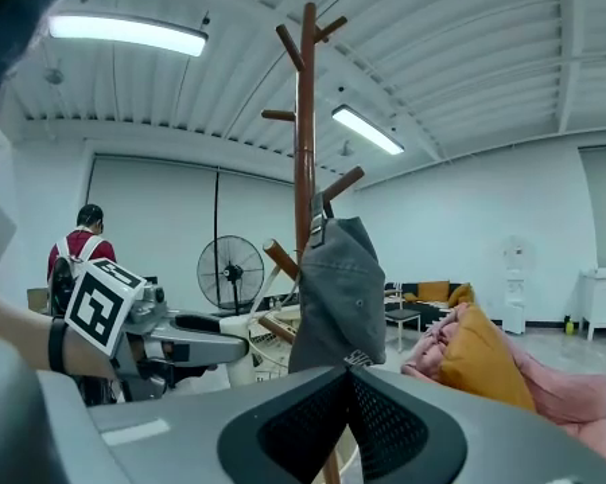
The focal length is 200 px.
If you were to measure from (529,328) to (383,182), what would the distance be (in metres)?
3.541

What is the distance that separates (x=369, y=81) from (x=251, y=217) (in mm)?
2365

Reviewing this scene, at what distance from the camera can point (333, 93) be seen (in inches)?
77.64

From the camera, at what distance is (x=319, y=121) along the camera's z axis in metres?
2.482

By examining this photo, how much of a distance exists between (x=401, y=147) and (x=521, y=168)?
1744mm

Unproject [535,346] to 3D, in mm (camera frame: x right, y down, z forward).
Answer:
(2395, 1061, 1064)

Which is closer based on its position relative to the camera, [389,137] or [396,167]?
[389,137]

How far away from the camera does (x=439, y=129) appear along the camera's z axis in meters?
2.242

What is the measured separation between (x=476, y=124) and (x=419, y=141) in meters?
0.835

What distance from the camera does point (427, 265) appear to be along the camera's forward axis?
2862 millimetres

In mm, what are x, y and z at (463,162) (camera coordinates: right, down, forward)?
(2390, -1349, 2445)

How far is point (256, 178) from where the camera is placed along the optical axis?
3.332m

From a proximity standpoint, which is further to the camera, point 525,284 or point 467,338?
point 525,284

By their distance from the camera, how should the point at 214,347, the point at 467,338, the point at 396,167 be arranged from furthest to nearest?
1. the point at 396,167
2. the point at 467,338
3. the point at 214,347

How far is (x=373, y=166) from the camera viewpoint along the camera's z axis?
11.673 ft

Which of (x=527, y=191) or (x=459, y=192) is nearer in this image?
(x=527, y=191)

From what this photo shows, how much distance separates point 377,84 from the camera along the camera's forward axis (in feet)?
5.705

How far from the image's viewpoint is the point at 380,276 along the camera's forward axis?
207 millimetres

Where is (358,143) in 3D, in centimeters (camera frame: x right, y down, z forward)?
(78.3, -152.1, 288.7)

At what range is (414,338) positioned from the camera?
2146 millimetres

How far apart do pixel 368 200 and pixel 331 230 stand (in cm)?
412.4

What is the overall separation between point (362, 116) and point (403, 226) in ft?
7.023

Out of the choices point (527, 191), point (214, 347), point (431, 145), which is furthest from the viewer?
point (431, 145)
